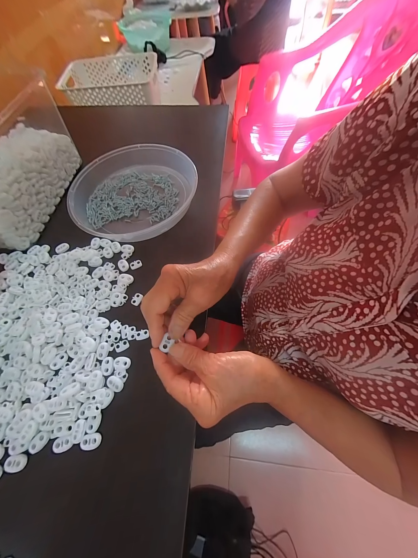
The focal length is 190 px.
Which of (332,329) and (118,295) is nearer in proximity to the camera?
(332,329)

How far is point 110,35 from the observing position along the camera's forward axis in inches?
43.37

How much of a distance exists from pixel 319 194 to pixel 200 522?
107.4cm

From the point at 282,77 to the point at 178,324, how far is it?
1.452 metres

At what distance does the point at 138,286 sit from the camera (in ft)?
1.015

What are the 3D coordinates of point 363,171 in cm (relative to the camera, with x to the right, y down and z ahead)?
(14.1, -9.8, 17.7)

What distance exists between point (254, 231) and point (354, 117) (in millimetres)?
146

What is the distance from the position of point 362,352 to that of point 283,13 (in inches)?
76.72

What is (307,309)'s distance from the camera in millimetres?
245

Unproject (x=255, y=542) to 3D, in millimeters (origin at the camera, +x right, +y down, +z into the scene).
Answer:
(164, 923, 677)

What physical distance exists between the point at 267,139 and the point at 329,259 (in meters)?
1.081

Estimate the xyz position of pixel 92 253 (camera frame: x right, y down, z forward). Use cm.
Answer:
(-19.6, -4.2, 32.4)

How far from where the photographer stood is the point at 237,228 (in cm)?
27.0

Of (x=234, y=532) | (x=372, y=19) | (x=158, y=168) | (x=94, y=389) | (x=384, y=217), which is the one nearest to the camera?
(x=384, y=217)

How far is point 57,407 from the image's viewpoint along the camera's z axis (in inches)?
9.14

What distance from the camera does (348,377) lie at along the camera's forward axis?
8.04 inches

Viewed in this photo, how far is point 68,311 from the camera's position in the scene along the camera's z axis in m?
0.288

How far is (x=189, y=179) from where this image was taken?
38.4 cm

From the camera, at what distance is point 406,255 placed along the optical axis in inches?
5.81

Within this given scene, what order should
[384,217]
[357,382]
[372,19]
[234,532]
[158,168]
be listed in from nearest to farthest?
[384,217] < [357,382] < [158,168] < [234,532] < [372,19]

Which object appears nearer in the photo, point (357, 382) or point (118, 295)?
point (357, 382)

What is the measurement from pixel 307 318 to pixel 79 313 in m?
0.319

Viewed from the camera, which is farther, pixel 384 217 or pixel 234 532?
pixel 234 532
